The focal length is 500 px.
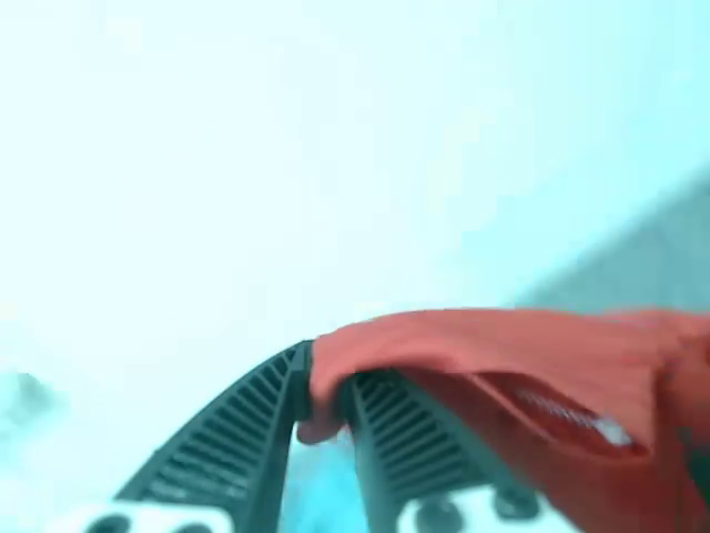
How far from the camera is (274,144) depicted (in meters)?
0.464

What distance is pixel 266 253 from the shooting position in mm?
505

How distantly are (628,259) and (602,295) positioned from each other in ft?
0.190

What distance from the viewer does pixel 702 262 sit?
508 mm

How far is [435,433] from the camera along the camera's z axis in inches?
3.86

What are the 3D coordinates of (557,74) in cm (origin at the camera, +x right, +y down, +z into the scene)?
(20.6, -19.5, 50.7)

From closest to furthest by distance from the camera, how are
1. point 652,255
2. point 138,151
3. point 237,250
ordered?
point 138,151 → point 237,250 → point 652,255

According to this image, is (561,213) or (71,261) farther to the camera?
(561,213)

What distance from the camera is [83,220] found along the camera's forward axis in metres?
0.448

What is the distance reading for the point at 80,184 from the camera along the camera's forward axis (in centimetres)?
43.6

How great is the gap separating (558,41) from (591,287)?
26.2cm

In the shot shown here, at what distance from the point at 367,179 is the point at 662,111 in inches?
13.41

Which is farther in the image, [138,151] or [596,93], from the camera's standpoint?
[596,93]

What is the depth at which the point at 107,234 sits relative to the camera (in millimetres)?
457

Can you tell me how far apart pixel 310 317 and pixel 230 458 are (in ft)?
1.501

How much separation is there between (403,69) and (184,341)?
0.345m

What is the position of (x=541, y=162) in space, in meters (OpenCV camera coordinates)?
(0.201, -0.113, 0.537)

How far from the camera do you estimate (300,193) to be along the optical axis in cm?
48.9

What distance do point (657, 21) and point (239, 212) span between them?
0.466 meters

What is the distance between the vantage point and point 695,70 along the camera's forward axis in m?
0.541

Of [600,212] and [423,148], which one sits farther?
[600,212]

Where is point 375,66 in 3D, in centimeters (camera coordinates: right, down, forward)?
(2.0, -18.5, 45.9)

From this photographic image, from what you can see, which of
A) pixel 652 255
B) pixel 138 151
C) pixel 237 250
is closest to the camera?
pixel 138 151
